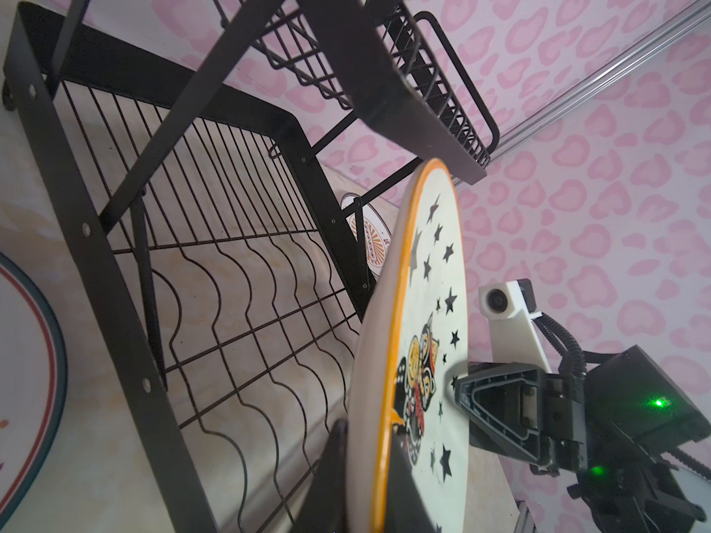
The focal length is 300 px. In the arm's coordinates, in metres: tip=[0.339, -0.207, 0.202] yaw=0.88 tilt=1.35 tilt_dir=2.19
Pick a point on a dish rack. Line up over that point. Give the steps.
Dish rack: at (204, 219)
Where the gripper would land: (121, 510)
Offset right in the image ≈ -0.040 m, ignoring height (the point only appears right of the landing spot because of the viewpoint)
Offset up in the image ≈ 0.210 m
Image right, in the arm's axes = (cos(yaw), sin(yaw)) = (cos(0.88), sin(0.88)) = (0.637, 0.771)
Image up, in the arm's axes = (-sin(yaw), cos(yaw)) = (-0.771, 0.637)
Move = offset right × image right + offset up × image up = -0.040 × (0.637, 0.771) + 0.210 × (-0.771, 0.637) = (-0.187, 0.103) m
New position = tip + move = (0.339, -0.207) + (-0.187, 0.103) = (0.152, -0.104) m
Length of the move = √((-0.187)² + 0.103²) = 0.213 m
Lined up already (within 0.02 m)? 0.213 ≥ 0.02, so no
